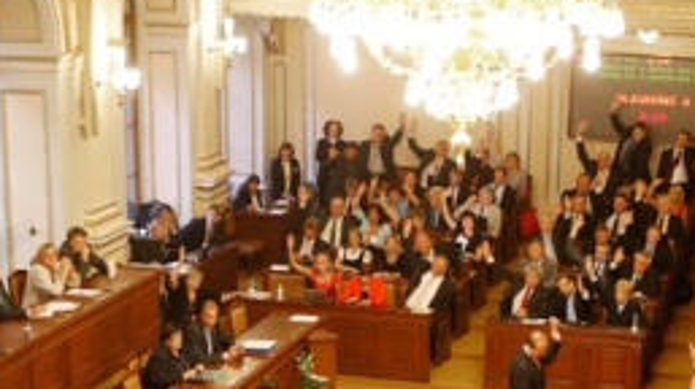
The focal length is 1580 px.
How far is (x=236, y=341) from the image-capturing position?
13.5 meters

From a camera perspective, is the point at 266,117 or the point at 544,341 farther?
the point at 266,117

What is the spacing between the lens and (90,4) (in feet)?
51.9

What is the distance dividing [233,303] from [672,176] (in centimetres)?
609

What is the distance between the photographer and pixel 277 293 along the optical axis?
53.3 ft

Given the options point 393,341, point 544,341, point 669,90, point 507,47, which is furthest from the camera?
point 669,90

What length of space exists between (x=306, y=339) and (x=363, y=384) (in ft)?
5.57

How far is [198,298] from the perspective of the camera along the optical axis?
1537cm

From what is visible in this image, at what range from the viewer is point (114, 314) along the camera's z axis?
1428cm

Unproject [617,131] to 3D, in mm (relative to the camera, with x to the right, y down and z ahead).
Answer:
(3339, -783, 19448)

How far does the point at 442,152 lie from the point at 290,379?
19.0 feet

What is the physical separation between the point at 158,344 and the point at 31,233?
245 cm

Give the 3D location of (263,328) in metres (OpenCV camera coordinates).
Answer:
(-0.74, 1.18, 13.92)

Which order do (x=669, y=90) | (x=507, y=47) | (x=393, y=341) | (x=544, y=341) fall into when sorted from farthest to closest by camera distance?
(x=669, y=90), (x=393, y=341), (x=544, y=341), (x=507, y=47)

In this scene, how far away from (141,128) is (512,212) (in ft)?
14.7

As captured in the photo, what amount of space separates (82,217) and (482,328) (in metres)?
4.36

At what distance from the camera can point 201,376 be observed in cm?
1261

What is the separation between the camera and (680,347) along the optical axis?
16208mm

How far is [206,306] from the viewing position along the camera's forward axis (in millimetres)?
13283

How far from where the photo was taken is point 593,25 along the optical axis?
29.5 ft

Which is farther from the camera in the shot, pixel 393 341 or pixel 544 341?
pixel 393 341

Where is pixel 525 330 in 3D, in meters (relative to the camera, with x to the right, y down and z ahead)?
(1.68, 1.29, 14.79)

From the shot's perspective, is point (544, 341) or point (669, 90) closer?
point (544, 341)
